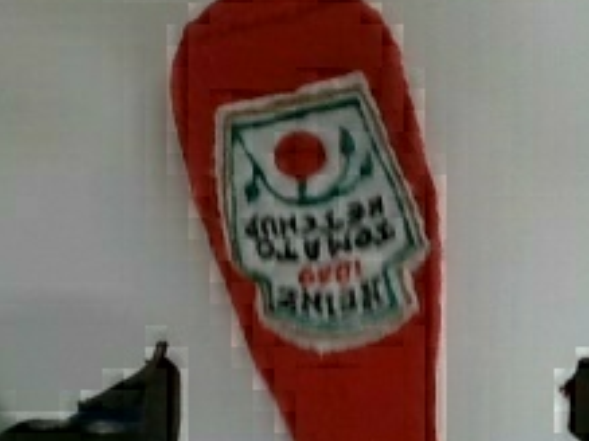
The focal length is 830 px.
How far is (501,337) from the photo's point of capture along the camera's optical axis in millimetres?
276

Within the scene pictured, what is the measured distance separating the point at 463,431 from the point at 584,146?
10.1cm

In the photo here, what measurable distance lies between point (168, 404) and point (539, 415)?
0.17m

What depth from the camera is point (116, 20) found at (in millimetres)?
275

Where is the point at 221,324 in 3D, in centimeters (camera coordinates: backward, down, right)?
(-27.0, 3.4, -2.4)

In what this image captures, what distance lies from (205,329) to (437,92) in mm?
109

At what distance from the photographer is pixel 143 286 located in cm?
26.7

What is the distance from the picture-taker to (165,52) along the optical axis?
0.28 meters

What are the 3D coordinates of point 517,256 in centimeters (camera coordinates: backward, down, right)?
(-27.9, 1.2, 7.2)

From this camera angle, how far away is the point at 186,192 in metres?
0.28

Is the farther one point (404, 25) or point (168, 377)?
point (404, 25)

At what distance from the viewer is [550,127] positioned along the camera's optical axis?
284 mm

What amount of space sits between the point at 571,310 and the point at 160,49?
160 mm

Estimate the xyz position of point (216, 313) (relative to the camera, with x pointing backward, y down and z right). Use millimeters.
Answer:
(-270, 30, -25)

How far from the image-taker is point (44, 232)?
266mm

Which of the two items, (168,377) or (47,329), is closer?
(168,377)

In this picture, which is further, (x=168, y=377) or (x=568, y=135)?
(x=568, y=135)

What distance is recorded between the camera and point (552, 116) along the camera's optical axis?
0.932 ft

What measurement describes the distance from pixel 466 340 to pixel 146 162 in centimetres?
11.9

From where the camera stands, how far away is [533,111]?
0.28m

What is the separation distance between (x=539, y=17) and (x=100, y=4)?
0.15m
